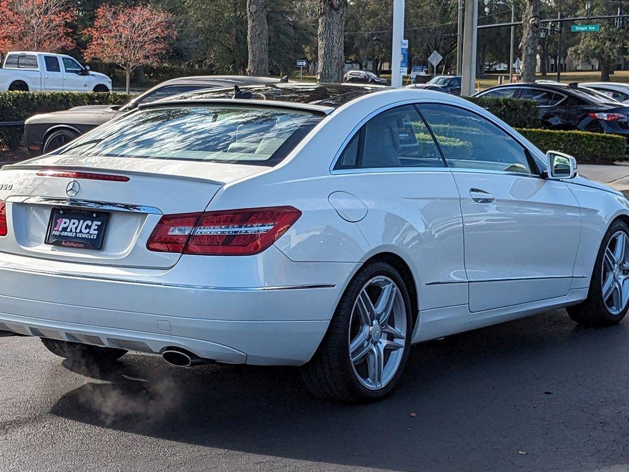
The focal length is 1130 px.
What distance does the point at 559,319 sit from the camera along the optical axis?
321 inches

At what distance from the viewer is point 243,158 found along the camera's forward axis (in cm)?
547

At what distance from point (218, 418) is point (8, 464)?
1.09 meters

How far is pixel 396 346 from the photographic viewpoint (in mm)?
5768

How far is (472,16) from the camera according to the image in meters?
26.1

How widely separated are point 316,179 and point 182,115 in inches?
45.4

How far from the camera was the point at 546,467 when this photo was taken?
15.8ft

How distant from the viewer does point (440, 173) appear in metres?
6.20

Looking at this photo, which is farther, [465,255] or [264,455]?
[465,255]

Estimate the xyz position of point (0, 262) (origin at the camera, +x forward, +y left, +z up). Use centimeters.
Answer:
(542, 151, -13)

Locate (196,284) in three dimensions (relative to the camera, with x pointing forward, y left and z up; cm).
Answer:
(493, 52, -21)

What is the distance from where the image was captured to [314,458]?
4834 mm

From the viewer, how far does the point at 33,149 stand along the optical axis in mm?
18348

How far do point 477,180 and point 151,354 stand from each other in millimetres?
2096

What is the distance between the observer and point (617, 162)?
23029mm

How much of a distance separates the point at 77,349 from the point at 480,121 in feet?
9.02

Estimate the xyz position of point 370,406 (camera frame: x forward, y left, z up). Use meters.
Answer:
(5.65, -0.28, -0.85)

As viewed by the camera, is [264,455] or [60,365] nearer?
[264,455]

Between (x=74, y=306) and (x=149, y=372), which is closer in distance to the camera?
(x=74, y=306)

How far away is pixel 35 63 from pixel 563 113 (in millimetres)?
22871

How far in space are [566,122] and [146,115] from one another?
720 inches
